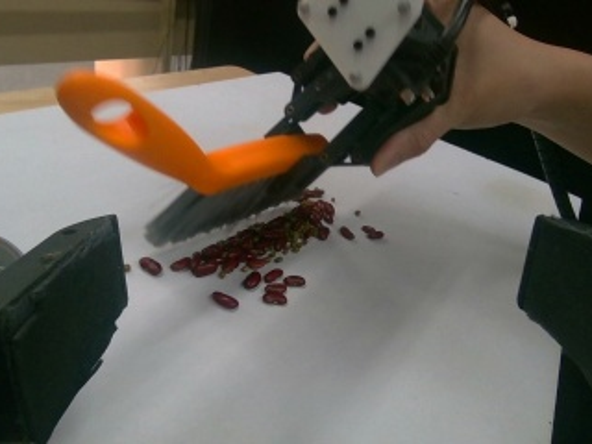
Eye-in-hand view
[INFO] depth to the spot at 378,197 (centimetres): 40.9
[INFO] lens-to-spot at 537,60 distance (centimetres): 25.7
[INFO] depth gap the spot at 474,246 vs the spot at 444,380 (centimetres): 13.3
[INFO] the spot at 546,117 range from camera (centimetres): 27.7
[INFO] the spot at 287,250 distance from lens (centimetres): 30.3
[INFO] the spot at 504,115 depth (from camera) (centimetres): 26.6
